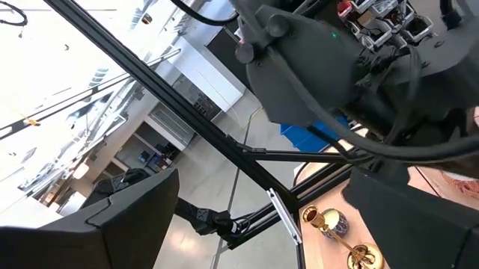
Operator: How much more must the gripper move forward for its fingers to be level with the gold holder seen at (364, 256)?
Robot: ~23.4 cm
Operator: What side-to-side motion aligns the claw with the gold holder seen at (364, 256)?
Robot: 21.4 cm to the right
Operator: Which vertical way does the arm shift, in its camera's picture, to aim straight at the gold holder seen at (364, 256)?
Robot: Down
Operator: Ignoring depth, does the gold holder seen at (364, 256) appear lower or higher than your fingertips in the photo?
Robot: Lower
